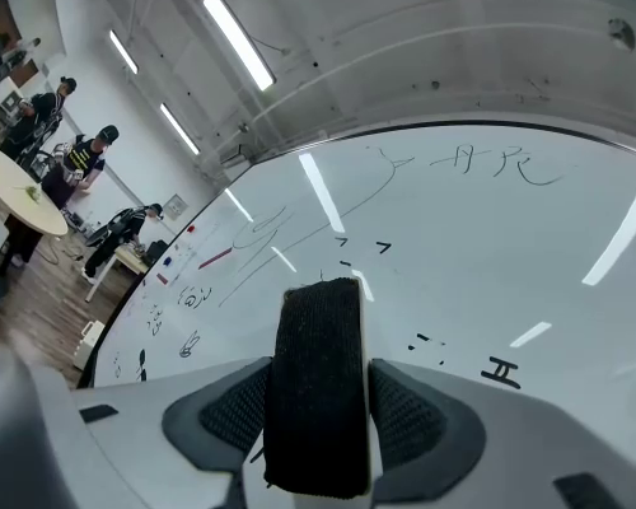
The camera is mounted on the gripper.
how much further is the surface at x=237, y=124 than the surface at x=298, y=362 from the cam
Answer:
275.8cm
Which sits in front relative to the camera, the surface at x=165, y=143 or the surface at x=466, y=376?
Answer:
The surface at x=466, y=376
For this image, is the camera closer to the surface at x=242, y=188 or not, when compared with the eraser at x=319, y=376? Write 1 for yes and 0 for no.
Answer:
0
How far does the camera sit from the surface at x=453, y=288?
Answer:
11.2cm
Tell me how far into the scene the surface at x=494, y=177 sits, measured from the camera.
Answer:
15.6cm
